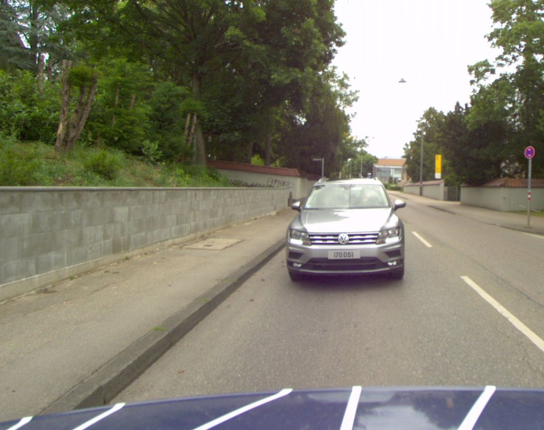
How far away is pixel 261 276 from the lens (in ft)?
24.7

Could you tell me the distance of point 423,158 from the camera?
56.1 metres

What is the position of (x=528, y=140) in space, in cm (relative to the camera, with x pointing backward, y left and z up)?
(-2219, -1639, 471)

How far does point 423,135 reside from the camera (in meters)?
48.4

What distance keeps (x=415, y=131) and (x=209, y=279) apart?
2359 inches

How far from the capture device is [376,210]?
7.53 metres

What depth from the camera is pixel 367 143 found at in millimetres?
38069

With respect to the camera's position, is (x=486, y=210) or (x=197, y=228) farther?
(x=486, y=210)

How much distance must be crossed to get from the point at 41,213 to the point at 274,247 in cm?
522

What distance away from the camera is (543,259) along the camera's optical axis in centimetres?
763

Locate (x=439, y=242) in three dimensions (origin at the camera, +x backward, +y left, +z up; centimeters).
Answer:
(-1000, -453, -75)

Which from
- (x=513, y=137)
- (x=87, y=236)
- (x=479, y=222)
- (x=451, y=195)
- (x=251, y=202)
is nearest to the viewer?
(x=87, y=236)

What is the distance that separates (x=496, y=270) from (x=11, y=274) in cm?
710

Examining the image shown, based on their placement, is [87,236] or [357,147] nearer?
[87,236]

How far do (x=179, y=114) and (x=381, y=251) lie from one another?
415 inches

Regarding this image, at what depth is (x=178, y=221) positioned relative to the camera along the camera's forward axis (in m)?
9.19

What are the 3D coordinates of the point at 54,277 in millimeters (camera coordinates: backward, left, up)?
(-5915, 2669, -781)

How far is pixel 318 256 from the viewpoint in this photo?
5.61m

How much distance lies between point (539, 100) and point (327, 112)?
14633mm

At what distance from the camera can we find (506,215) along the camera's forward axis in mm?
18941

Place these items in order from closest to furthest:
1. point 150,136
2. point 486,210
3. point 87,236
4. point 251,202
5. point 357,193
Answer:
point 87,236
point 357,193
point 150,136
point 251,202
point 486,210

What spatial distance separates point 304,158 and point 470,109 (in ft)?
36.1

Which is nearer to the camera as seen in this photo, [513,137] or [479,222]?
[479,222]
